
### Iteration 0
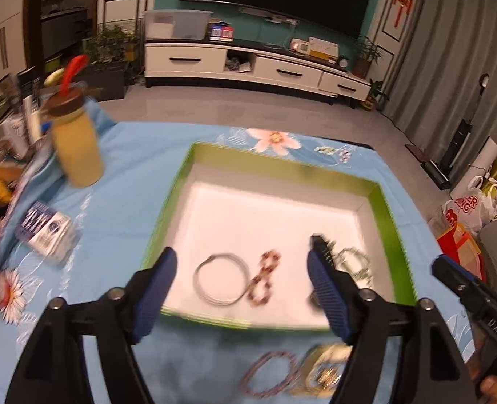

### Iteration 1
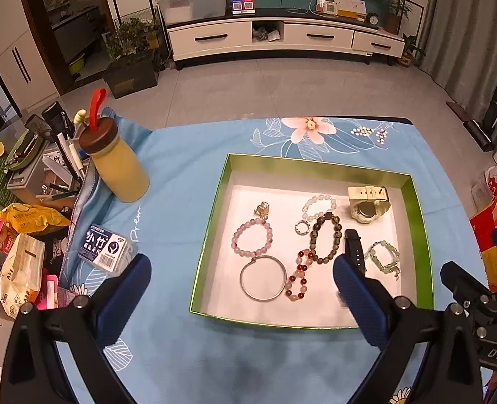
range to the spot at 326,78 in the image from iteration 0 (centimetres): 164.7
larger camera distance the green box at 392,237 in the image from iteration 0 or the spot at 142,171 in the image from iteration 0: spot at 142,171 in the image from iteration 0
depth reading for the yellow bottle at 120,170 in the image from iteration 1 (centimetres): 28.9
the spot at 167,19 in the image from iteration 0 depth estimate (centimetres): 107.6
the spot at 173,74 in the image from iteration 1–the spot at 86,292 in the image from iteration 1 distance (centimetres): 165.0
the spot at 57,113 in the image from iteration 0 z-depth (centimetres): 17.8
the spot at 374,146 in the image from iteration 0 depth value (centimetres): 155.1
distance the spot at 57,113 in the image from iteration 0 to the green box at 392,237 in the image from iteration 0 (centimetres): 44.7
